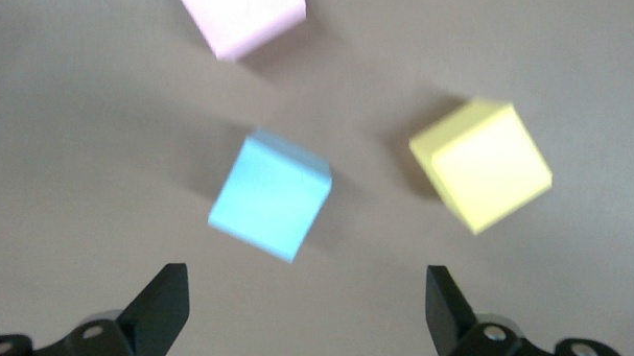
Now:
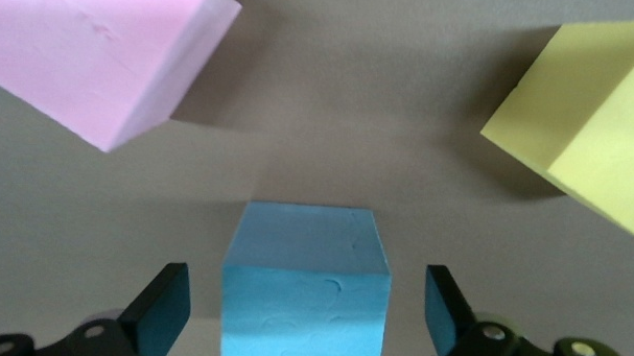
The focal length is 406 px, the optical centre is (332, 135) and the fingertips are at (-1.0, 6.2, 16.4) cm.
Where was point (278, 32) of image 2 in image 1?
[319, 38]
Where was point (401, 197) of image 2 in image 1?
[348, 166]
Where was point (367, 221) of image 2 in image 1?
[325, 166]
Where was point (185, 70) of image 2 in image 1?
[267, 36]
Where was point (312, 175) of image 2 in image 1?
[302, 128]
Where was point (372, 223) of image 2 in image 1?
[328, 169]
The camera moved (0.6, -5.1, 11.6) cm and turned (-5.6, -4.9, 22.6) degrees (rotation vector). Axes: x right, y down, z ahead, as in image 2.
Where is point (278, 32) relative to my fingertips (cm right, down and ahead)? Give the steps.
In image 1: (319, 38)
Lens distortion: small
With the camera's turn undone = (319, 38) rotated by (5.6, 4.9, -22.6) degrees = (308, 2)
Parallax in x = 308 - 278 = 30 px
Pixels from centre = 308 - 332 = -24 px
Depth = (focal length * move right - pixels from centre * move ahead) / parallax = (406 * 0.6 - (-24) * 11.6) / 30 = (243.6 - (-278.4)) / 30 = 522 / 30 = 17.4 cm
Right of the camera = (x - centre x) * depth / focal length = (278 - 332) * 17.4 / 406 = -2.3 cm
Down from the camera = (y - centre y) * depth / focal length = (32 - 135) * 17.4 / 406 = -4.4 cm
From the fingertips = (right, down, depth) - fingertips = (-2.3, -4.4, 17.4) - (-1.0, 6.2, 16.4) = (-1.3, -10.6, 1.0) cm
Between the fingers? no
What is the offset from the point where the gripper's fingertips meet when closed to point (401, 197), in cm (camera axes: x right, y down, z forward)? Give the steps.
In image 1: (348, 166)
Lens distortion: small
With the camera's turn undone = (348, 166) rotated by (5.6, 4.9, -22.6) degrees = (385, 112)
Parallax in y = 112 - 197 = -85 px
Pixels from centre = 112 - 135 = -23 px
Depth = (focal length * move down - pixels from centre * move ahead) / parallax = (406 * (-5.1) - (-23) * 11.6) / (-85) = (-2070.6 - (-266.8)) / (-85) = -1803.8 / (-85) = 21.2 cm
Right of the camera = (x - centre x) * depth / focal length = (401 - 332) * 21.2 / 406 = 3.6 cm
Down from the camera = (y - centre y) * depth / focal length = (197 - 135) * 21.2 / 406 = 3.2 cm
From the fingertips = (right, down, depth) - fingertips = (3.6, 3.2, 21.2) - (-1.0, 6.2, 16.4) = (4.6, -3.0, 4.8) cm
Between the fingers? no
